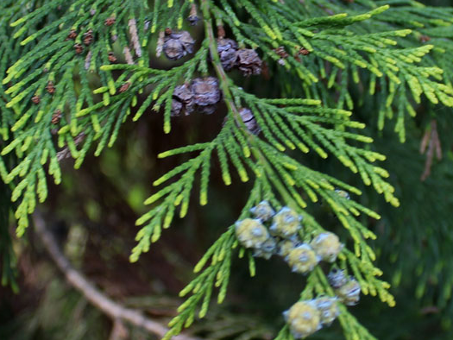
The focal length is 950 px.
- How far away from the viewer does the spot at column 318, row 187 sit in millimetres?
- 242 millimetres
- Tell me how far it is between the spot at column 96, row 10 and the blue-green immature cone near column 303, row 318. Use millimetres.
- 99 millimetres
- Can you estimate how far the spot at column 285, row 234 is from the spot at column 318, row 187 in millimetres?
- 18 millimetres
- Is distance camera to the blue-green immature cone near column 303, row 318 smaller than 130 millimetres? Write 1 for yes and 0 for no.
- 0
